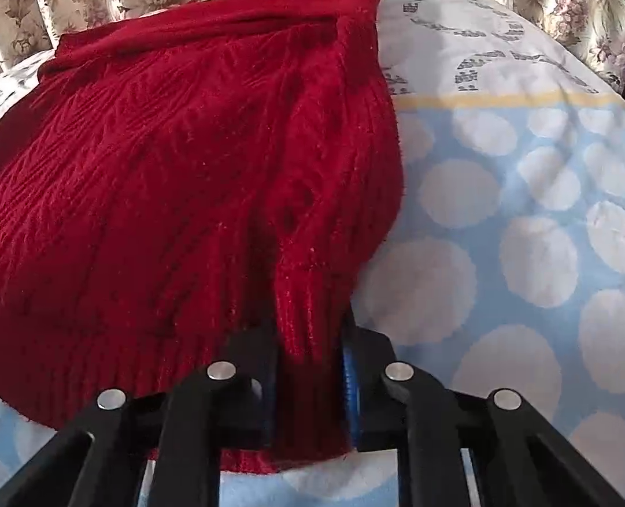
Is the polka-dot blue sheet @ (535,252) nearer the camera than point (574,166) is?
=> Yes
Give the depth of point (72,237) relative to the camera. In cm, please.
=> Maybe 15 cm.
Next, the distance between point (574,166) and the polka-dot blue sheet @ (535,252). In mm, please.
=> I'd say 85 mm.
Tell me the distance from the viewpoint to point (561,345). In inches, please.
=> I'd say 5 in.
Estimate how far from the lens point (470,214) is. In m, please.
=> Approximately 0.16 m.
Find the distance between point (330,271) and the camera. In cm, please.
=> Maybe 12 cm.
